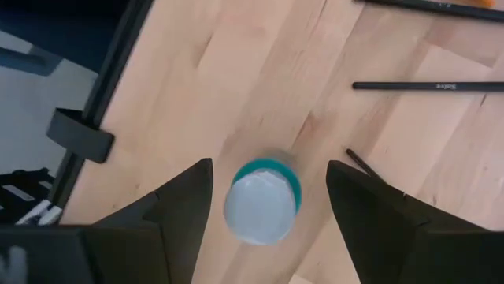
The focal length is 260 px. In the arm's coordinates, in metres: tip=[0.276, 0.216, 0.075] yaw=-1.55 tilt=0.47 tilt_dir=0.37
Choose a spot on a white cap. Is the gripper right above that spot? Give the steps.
White cap: pixel (262, 200)
Going straight down, the gripper lands at: (274, 186)
Offset right in the picture ≈ -0.003 m
Offset up in the picture ≈ -0.004 m
Picture right, in the arm's axes = (cos(yaw), sin(yaw)) = (cos(-1.55), sin(-1.55)) = (0.021, -1.000)
Picture up, in the arm's axes = (-sin(yaw), cos(yaw)) = (1.000, 0.021)
Move = offset right × picture right + offset up × picture up = -0.003 × (0.021, -1.000) + (-0.004) × (1.000, 0.021) = (-0.004, 0.003) m
Goal = tip + move = (0.276, 0.216) + (-0.004, 0.003) = (0.272, 0.219) m
Distance to move = √((-0.004)² + 0.003²) = 0.005 m
Lined up (within 0.02 m)? 0.005 < 0.02, so yes
